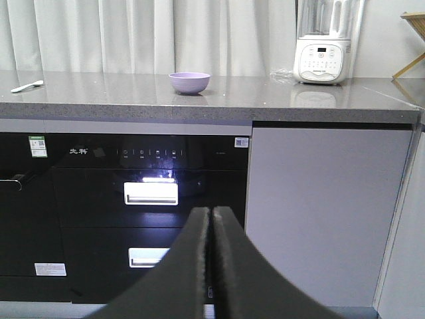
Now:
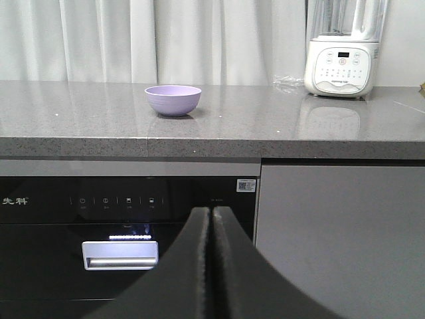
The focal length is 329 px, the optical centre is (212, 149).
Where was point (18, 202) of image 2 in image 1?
[81, 152]
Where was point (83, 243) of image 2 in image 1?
[124, 183]
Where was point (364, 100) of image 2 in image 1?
[340, 86]
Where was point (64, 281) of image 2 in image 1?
[109, 213]
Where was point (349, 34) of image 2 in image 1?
[328, 33]
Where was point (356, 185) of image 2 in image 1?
[321, 142]
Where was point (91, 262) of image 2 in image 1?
[130, 198]
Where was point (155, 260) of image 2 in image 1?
[175, 199]
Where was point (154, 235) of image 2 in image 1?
[175, 179]
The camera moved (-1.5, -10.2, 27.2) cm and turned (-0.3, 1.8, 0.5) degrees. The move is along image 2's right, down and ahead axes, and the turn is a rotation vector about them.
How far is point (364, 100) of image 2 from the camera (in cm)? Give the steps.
Match in image 1: (340, 86)
Lens distortion: small
Without the rotation = (340, 86) rotated by (0.3, -1.8, -0.5) degrees = (328, 84)
Shift in x = 328 - 364 = -36 px
Pixels from centre = 328 - 212 = 116 px
Depth = (focal length × move right - pixels from centre × move ahead) / shift = (329 × (-1.5) - 116 × 27.2) / (-36) = (-493.5 - 3155.2) / (-36) = -3648.7 / (-36) = 101.4 cm
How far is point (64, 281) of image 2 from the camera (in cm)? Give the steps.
Match in image 1: (109, 213)
Lens distortion: small
Without the rotation = (109, 213) rotated by (0.3, -1.8, -0.5) degrees = (98, 213)
Shift in y = 213 - 281 = -68 px
Pixels from centre = 213 - 149 = 64 px
Depth = (focal length × move down - pixels from centre × move ahead) / shift = (329 × (-10.2) - 64 × 27.2) / (-68) = (-3355.8 - 1740.8) / (-68) = -5096.6 / (-68) = 75.0 cm
